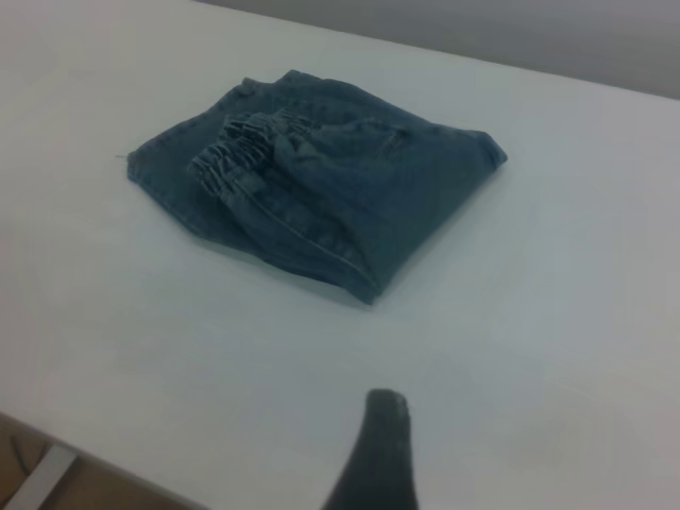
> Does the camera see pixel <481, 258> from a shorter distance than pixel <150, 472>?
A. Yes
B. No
B
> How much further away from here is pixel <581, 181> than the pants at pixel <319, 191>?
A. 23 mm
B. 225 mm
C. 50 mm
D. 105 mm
D
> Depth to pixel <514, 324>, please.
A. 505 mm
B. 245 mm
A
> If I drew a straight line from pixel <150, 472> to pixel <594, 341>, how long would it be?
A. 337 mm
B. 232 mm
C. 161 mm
A
